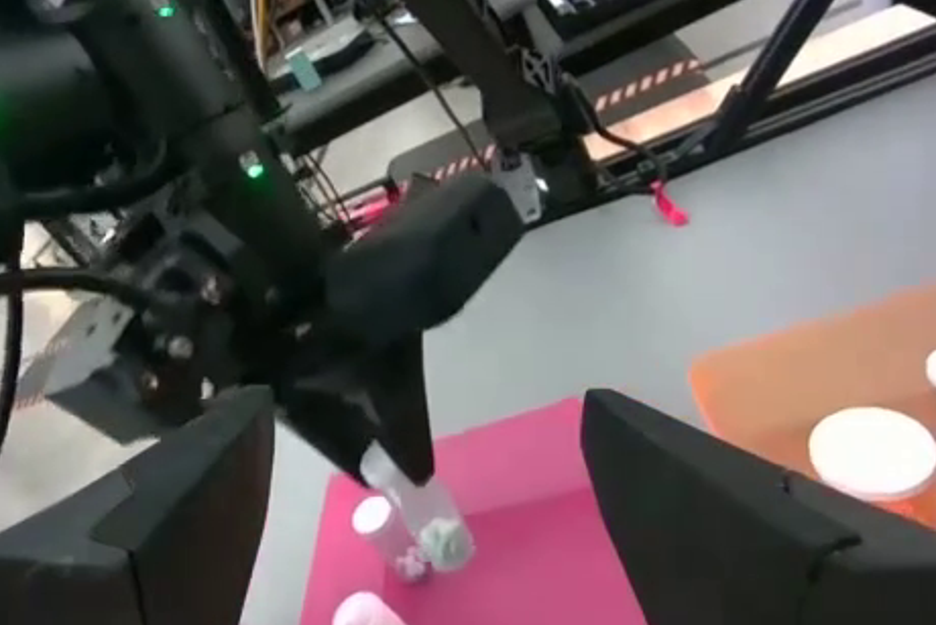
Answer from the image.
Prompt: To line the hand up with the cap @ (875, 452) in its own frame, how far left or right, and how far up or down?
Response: 20.6cm right; 10.2cm down

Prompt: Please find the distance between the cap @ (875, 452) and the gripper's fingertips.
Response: About 27.2cm

